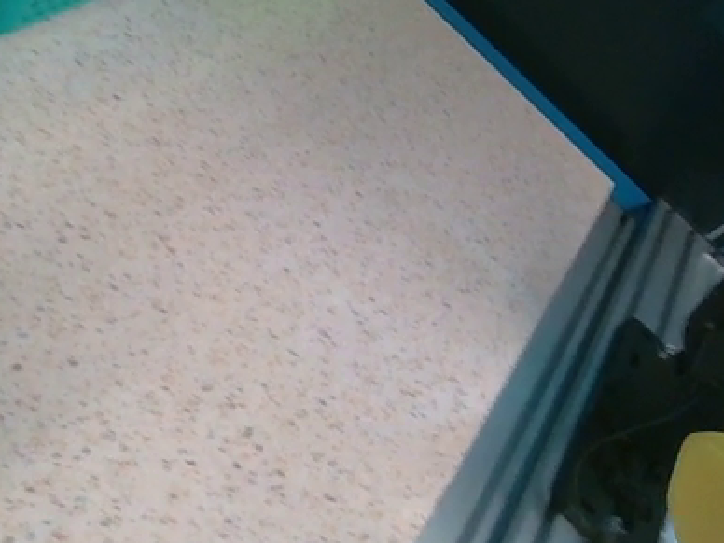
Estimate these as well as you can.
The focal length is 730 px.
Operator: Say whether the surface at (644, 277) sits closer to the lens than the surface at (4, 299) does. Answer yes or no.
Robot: no
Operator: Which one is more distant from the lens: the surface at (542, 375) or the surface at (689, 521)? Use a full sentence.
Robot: In terms of distance to the camera, between the surface at (542, 375) and the surface at (689, 521) the larger belongs to the surface at (542, 375).
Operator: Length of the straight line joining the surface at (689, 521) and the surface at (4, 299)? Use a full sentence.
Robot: The vector from the surface at (689, 521) to the surface at (4, 299) has a length of 11.7 in.
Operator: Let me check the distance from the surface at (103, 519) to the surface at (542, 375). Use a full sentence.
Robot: The 3D distance between the surface at (103, 519) and the surface at (542, 375) comes to 11.9 in.
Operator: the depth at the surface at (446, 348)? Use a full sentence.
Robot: The camera is separated from the surface at (446, 348) by 18.1 in.
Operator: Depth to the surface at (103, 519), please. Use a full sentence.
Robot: From where the picture was taken, the surface at (103, 519) is about 11.6 in away.
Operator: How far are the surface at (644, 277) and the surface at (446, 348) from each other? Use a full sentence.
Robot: Taking depth into account, the surface at (644, 277) and the surface at (446, 348) are 10.3 in apart.
